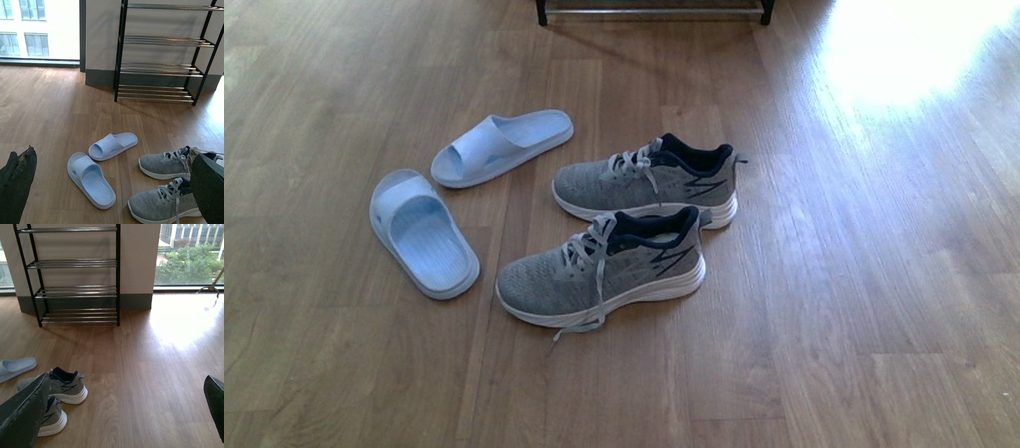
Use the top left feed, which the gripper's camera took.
From the image, estimate how long the slide seen at x=91, y=179 really is. Use centimetres. Answer in JSON. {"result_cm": 23.9}
What's the minimum gripper opening that fits around the slide seen at x=91, y=179 in centimetres? Answer in JSON. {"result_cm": 9.5}
Let me know the depth of the slide seen at x=91, y=179. Use centimetres. Answer in JSON. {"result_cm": 64.6}
Guess how far the sneakers seen at x=163, y=163 is from the lens. Use centimetres. Answer in JSON. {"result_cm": 68.1}
how far away is the slide seen at x=91, y=179 from the sneakers seen at x=163, y=163
Use centimetres. Answer in JSON. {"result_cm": 27.1}
